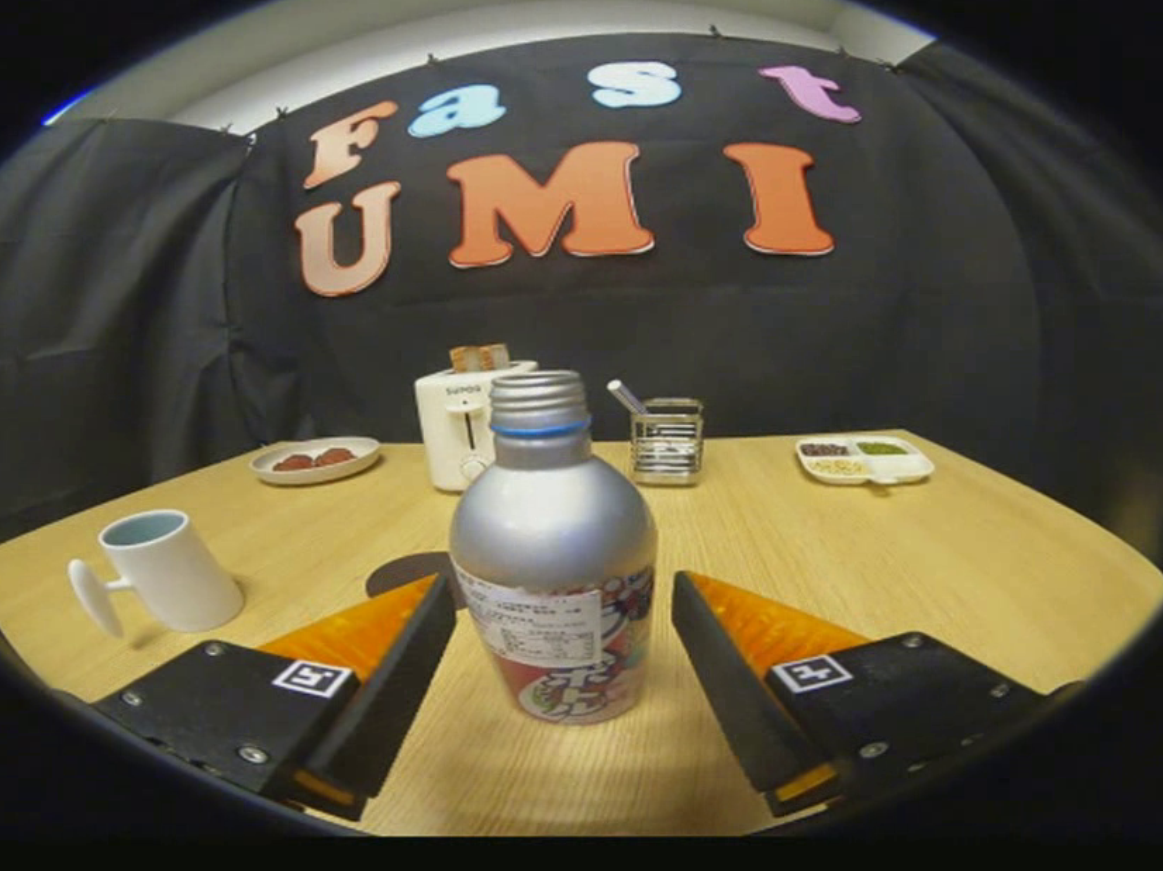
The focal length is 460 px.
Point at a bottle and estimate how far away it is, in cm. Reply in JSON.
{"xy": [554, 555], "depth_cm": 13.9}
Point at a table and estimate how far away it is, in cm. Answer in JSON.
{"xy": [901, 563], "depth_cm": 27.5}
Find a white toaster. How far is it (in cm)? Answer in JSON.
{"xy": [461, 428], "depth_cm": 53.3}
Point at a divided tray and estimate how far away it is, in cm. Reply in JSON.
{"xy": [866, 459], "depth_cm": 46.9}
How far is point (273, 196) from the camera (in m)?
0.862
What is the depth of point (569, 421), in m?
0.147
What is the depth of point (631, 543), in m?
0.148
